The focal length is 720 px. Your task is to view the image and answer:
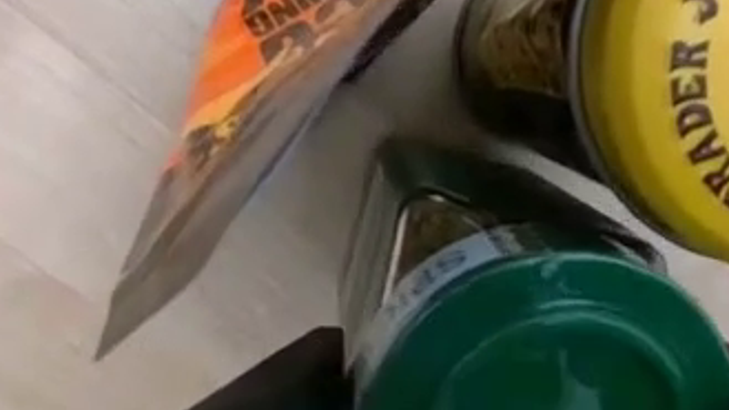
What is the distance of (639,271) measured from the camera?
7.3 centimetres

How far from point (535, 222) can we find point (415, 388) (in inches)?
0.99

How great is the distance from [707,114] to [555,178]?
0.356 ft

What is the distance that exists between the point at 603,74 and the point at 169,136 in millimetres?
125

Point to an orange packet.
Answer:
(315, 52)

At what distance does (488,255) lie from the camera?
76mm

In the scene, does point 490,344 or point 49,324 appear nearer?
point 490,344

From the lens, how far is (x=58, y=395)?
187 millimetres

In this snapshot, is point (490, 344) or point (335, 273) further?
point (335, 273)

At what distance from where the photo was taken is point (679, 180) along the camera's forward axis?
7.2 centimetres

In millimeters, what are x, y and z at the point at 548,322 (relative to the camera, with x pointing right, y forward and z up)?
(19, 73, -12)

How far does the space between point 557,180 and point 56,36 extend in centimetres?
12.2

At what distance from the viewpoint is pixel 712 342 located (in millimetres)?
75

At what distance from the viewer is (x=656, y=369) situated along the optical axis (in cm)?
7.4

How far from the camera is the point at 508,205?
0.311 ft

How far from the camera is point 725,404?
78 millimetres

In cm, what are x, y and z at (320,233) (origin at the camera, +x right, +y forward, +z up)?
(-1.0, 18.1, -0.7)
